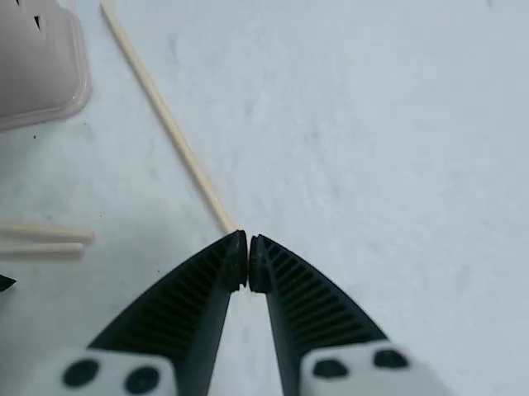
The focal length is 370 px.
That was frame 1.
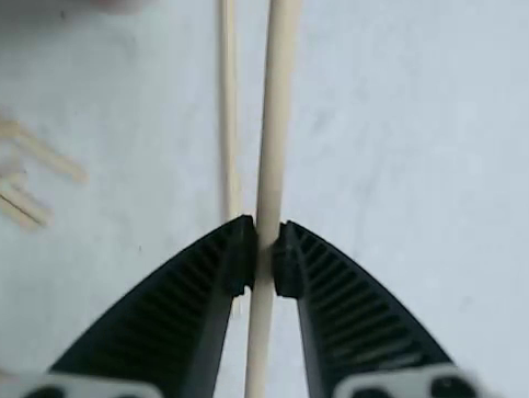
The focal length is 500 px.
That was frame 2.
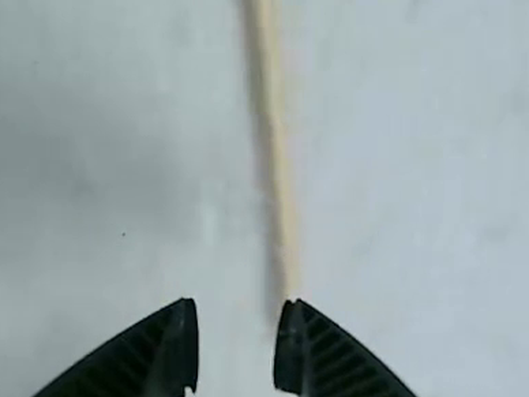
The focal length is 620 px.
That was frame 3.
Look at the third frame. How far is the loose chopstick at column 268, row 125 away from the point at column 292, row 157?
1.1 cm
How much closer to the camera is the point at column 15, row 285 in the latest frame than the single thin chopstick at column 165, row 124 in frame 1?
5.7 cm
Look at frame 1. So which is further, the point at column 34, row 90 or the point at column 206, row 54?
the point at column 206, row 54
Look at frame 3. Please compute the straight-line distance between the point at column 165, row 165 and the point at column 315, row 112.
4.1 cm
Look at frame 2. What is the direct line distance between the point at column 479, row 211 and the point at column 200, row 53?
16.2 cm
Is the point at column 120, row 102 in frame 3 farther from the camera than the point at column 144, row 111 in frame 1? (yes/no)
no
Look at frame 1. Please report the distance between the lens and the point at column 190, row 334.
8.6 cm
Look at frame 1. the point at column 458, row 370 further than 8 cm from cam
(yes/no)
yes
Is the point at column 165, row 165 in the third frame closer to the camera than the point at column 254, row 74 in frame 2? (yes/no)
yes
